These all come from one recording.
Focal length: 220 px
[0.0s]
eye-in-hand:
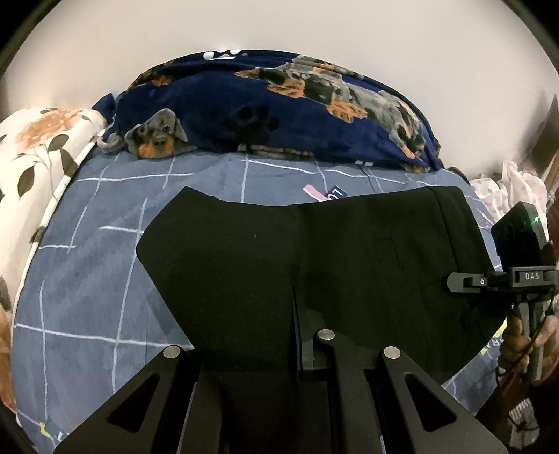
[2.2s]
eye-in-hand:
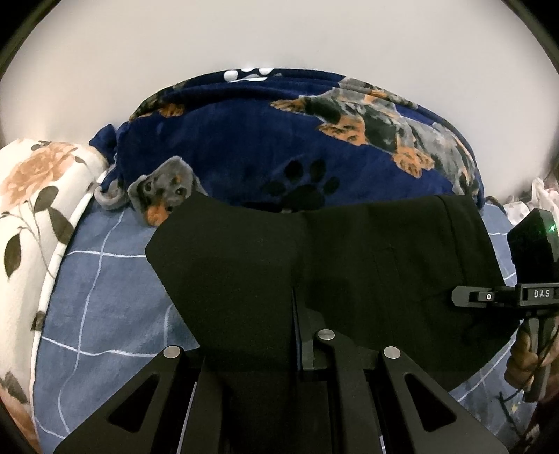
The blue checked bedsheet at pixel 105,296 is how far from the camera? 17.1 centimeters
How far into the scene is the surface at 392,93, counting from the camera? 30.2 centimeters
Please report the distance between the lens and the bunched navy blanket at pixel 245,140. 21.4 centimeters
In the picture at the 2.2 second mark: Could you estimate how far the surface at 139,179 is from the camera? 23.3 centimeters
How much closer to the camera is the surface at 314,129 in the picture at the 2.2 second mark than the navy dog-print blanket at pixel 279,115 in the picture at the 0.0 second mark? 7.4 centimeters
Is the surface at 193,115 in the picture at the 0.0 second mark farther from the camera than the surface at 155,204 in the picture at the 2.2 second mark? yes
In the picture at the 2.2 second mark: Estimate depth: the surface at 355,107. 25.1 centimeters
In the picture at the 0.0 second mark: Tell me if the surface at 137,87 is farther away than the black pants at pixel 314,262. yes
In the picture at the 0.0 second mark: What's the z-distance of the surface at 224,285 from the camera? 11.8 centimeters
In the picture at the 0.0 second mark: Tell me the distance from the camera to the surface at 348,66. 37.5 centimeters
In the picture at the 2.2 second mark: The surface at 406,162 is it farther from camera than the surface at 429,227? yes
